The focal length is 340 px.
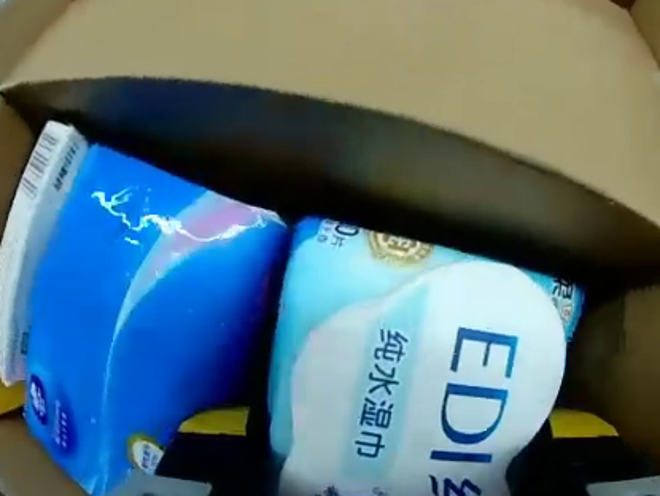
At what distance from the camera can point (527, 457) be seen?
6.7 centimetres

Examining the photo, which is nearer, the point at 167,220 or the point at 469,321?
the point at 469,321

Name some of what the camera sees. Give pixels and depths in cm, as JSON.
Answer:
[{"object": "raised cardboard lid", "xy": [360, 78], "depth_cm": 6.2}]

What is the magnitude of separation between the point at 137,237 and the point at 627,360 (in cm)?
15.9

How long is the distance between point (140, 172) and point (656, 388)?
0.575ft

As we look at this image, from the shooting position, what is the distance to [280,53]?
0.218 feet

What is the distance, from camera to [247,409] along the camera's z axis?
93mm

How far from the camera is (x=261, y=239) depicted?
0.101 m

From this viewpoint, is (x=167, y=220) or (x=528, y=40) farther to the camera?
(x=167, y=220)

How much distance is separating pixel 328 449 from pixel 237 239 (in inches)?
2.51

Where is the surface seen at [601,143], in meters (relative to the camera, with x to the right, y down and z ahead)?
(0.060, -0.025, 0.055)

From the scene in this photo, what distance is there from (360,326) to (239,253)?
42 millimetres

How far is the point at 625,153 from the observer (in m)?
0.054

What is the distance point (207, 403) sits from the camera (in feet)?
0.307

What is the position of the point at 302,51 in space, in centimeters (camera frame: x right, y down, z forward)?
(-0.8, -4.4, 6.6)

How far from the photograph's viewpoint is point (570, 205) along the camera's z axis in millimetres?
60

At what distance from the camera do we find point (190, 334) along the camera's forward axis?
0.092 m
